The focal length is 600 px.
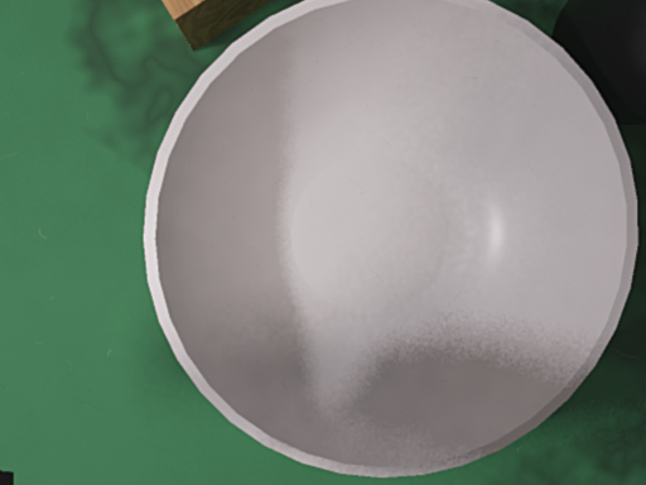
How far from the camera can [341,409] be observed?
7.43 inches

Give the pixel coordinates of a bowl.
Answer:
(390, 230)

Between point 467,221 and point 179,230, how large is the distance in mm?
96

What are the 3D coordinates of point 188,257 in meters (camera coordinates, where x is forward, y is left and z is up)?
(0.178, 0.040, -0.004)

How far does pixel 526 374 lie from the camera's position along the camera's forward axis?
0.183 metres

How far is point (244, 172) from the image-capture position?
0.631ft

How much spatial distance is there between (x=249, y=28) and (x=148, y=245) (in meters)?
0.085

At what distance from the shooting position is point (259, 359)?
7.42 inches

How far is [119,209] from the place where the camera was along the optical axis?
0.667ft

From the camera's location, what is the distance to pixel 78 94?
0.200 meters

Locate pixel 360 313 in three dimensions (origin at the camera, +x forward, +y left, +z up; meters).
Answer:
(0.207, -0.013, -0.025)

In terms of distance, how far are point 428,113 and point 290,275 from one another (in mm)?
69

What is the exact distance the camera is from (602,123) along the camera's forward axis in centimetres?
16.7

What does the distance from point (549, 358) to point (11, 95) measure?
0.192 m

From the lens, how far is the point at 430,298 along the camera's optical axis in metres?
0.208
